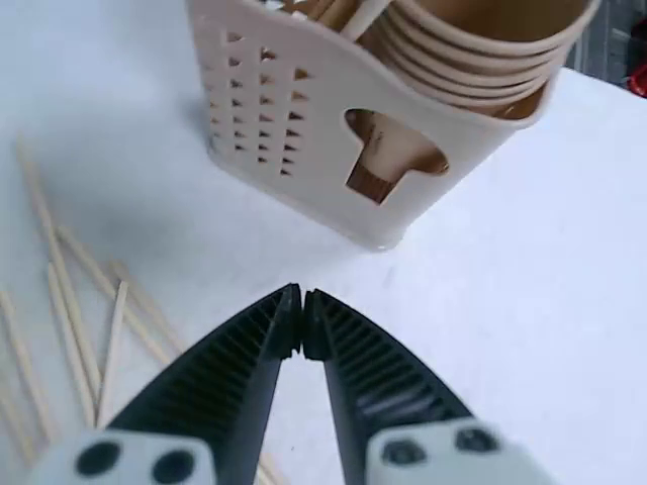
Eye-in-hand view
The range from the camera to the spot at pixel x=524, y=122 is 6.4 in.
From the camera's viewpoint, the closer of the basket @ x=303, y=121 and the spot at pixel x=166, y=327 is the basket @ x=303, y=121.
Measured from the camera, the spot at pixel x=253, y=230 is 12.1 in away.
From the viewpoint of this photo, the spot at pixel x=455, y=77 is 6.2 in away.
